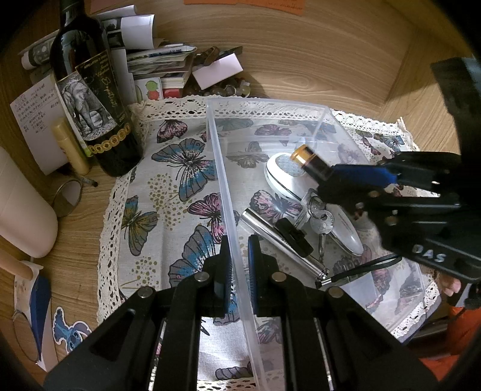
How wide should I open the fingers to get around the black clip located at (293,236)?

1.8cm

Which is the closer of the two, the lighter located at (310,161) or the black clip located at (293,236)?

the lighter

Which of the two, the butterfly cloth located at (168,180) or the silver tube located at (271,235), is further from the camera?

the butterfly cloth

